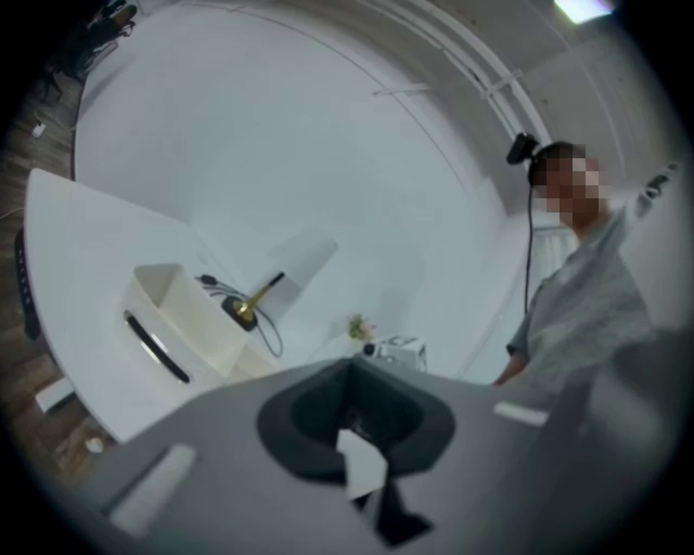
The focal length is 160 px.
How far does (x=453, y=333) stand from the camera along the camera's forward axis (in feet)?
2.458

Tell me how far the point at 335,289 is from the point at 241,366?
50.0 centimetres

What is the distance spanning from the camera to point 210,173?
507 mm

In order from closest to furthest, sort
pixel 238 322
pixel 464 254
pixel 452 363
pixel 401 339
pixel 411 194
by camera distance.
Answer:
pixel 401 339
pixel 238 322
pixel 452 363
pixel 411 194
pixel 464 254

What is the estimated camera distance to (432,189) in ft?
2.702

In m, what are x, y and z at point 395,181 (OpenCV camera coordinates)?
(0.236, -0.501, 0.752)

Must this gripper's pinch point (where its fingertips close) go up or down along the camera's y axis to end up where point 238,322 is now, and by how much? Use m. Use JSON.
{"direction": "down", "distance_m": 0.070}

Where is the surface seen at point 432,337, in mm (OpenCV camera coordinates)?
(447, 320, 801)

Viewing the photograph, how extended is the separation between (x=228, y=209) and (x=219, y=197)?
2.83 inches

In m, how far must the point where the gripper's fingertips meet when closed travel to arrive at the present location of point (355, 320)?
0.473

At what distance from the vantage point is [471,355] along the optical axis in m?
0.616

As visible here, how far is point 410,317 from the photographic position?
809 mm

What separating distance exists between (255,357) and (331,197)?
0.653 m

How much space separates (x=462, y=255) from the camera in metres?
0.903

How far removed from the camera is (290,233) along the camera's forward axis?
2.068 feet

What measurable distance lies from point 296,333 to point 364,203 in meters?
0.658

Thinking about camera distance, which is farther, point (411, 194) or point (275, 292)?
point (411, 194)

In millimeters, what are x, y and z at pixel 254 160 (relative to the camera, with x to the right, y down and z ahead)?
(-411, -511, 558)

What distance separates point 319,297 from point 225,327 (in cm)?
45.7

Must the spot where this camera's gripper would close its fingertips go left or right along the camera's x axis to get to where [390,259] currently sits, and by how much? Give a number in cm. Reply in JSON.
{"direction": "right", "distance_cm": 19.1}

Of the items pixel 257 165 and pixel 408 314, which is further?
pixel 408 314

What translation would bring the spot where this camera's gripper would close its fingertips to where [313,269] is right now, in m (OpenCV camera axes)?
(-0.114, -0.081, 0.370)

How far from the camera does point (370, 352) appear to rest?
232 mm

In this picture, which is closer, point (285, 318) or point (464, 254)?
point (285, 318)

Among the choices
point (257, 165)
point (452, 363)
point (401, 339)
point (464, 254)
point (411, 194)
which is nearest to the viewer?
point (401, 339)

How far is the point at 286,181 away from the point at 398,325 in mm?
849

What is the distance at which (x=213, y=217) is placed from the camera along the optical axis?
1.746 ft
